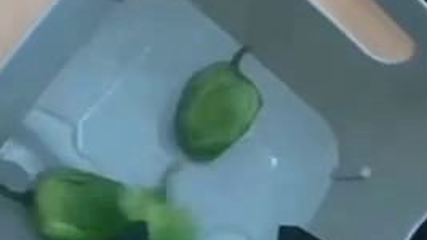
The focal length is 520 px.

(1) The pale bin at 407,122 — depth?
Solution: 0.197 m.
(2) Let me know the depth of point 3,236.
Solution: 0.177 m.
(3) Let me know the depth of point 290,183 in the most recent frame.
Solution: 0.226 m.
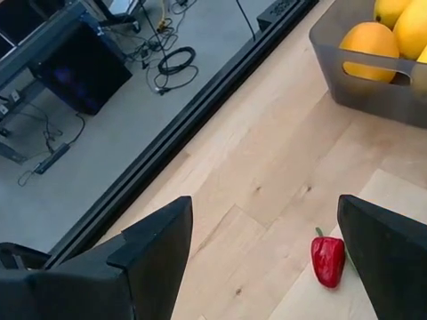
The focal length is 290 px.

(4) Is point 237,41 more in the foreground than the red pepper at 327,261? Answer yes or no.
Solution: No.
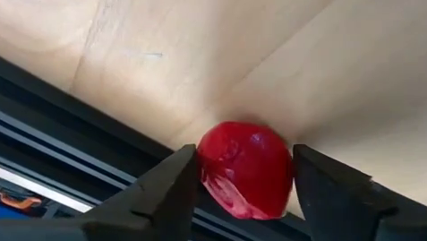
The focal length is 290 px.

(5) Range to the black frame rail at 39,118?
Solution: 0.116 m.
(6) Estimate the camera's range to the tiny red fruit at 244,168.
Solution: 0.098 m.
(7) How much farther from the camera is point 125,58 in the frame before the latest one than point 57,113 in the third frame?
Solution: 2.268 m.
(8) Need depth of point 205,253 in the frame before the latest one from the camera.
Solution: 0.280 m.
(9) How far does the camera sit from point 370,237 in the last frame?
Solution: 0.060 m.
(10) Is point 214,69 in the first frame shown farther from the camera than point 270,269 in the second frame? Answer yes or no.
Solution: No.
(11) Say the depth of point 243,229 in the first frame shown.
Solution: 0.215 m.
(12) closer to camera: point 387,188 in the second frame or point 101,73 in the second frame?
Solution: Point 387,188 in the second frame.
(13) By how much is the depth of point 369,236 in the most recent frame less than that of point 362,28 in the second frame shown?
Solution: 0.205 m.
